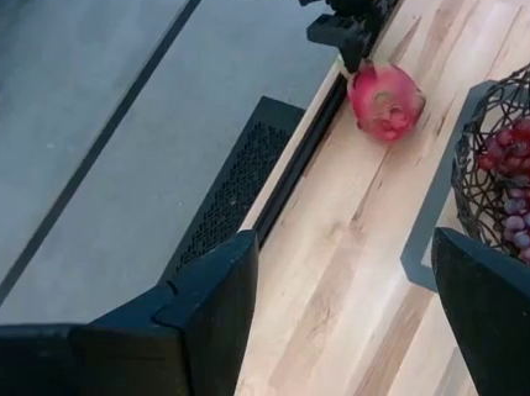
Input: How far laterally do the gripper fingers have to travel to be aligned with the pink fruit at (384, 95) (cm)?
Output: 8.5 centimeters to the right
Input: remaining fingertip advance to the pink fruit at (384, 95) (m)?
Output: 0.411 meters
